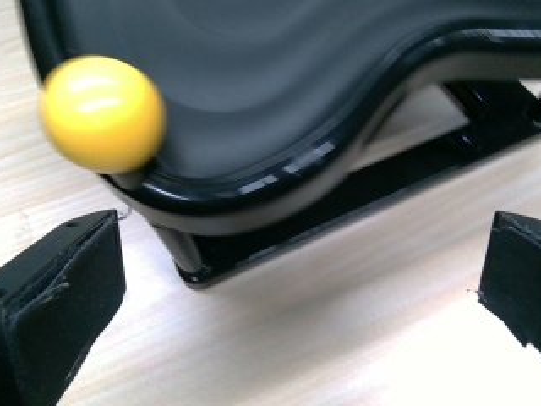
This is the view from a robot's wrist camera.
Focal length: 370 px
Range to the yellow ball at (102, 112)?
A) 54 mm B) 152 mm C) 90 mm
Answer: C) 90 mm
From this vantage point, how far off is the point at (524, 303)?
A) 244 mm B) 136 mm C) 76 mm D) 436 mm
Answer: C) 76 mm
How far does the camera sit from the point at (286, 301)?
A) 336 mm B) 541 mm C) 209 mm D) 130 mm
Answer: C) 209 mm
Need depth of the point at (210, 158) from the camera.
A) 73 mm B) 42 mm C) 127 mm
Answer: C) 127 mm
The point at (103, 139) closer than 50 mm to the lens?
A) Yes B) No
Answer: B) No
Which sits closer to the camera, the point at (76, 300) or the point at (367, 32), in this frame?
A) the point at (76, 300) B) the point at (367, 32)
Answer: A) the point at (76, 300)
